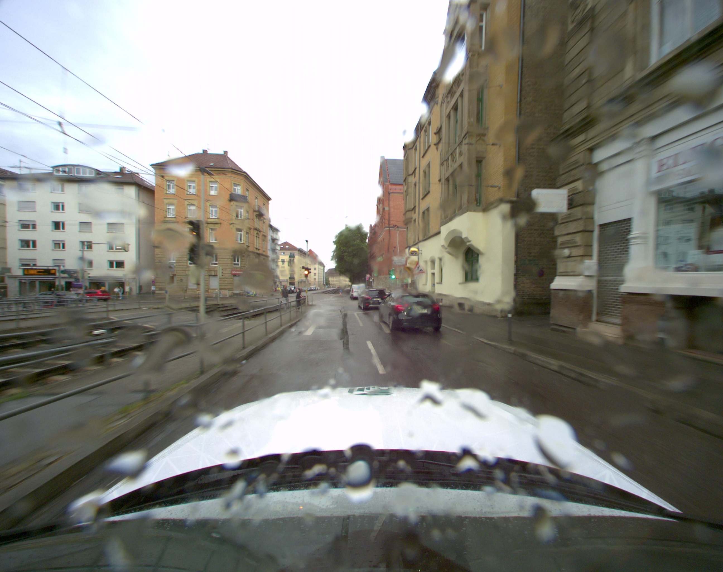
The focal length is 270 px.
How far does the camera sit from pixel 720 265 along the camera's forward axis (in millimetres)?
4822

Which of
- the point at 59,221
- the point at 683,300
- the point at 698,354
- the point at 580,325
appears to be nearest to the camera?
the point at 698,354

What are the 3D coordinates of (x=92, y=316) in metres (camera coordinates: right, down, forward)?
(-13.32, 1.53, 13.15)

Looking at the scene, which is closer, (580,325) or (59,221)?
(580,325)

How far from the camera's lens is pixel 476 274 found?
13784 millimetres

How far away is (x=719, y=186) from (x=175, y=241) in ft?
168

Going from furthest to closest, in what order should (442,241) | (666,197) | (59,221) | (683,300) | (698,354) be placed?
(59,221), (442,241), (666,197), (683,300), (698,354)

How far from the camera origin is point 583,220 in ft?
23.1

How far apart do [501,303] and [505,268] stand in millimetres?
1410

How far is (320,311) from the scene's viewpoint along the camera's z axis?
17.7m

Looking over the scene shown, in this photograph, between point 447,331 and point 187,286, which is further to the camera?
point 187,286

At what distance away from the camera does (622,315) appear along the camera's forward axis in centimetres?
601

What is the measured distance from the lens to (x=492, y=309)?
11.4 m

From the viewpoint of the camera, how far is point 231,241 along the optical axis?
41.4m

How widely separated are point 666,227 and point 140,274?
5503 cm

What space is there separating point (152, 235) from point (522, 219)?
176ft

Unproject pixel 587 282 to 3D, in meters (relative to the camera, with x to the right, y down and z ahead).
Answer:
(5.76, -0.05, 7.04)

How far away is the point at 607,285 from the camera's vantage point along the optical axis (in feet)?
23.2

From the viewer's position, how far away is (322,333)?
920cm

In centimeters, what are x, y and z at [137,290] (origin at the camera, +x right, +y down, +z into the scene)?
(-3508, 89, 4145)

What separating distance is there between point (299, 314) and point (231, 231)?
106ft

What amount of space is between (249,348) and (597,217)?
9.29 metres

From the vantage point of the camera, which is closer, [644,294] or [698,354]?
[698,354]
